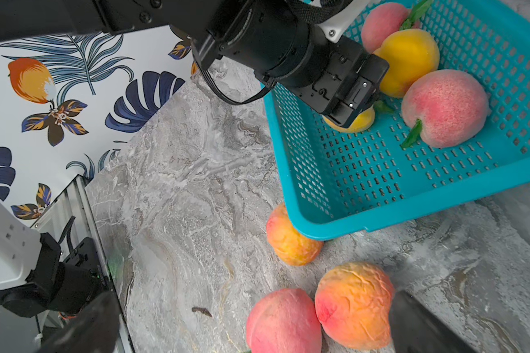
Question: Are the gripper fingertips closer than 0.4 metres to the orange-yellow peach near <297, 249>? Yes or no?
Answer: Yes

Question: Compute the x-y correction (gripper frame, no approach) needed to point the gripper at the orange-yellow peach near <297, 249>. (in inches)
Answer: The alignment correction needed for the orange-yellow peach near <297, 249> in the gripper's frame is 1.7 inches right and 5.3 inches down.

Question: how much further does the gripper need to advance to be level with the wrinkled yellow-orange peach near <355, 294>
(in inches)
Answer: Roughly 3.9 inches ahead of the tips.

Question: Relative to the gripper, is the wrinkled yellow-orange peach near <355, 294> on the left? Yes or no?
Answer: No

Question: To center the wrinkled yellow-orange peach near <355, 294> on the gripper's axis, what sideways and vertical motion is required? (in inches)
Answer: It's 3.3 inches right and 4.8 inches down in the gripper's frame.

